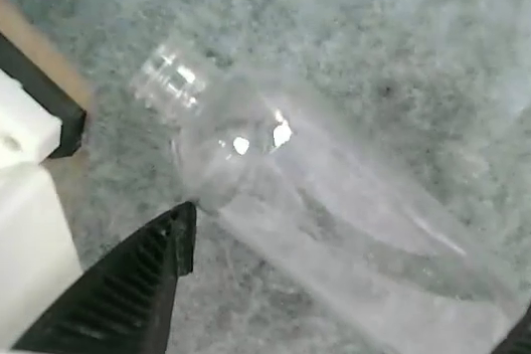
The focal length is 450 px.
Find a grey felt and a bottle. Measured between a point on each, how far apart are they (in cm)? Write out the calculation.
Grey felt: at (412, 10), depth ~ 12.2 cm
Bottle: at (268, 160), depth ~ 13.6 cm
Difference in the image plane ~ 5.6 cm
Depth difference = 13.6 - 12.2 = 1.4 cm
Distance = sqrt(difference in the image plane**2 + depth difference**2) = sqrt(5.6**2 + 1.4**2) = 5.8 cm
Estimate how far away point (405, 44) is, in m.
0.126
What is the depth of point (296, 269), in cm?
15.0
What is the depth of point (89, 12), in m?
0.130
